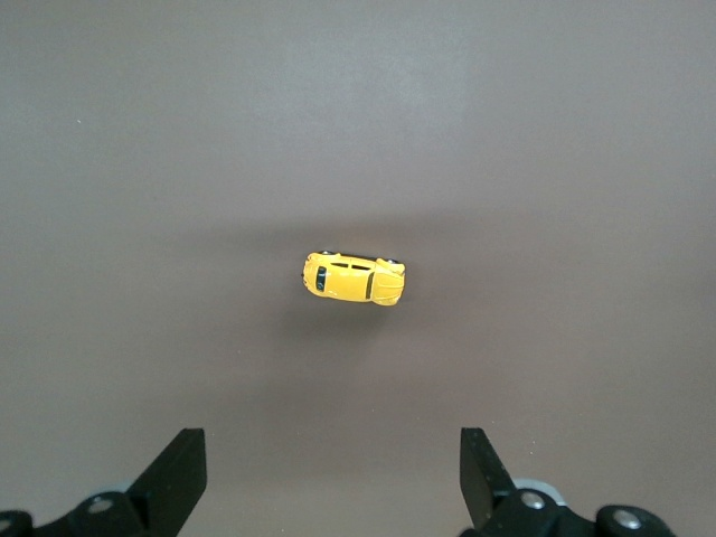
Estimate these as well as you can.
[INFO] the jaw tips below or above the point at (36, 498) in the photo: above
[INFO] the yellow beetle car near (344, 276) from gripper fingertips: 10.8 in
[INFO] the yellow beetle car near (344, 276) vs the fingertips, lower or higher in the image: higher
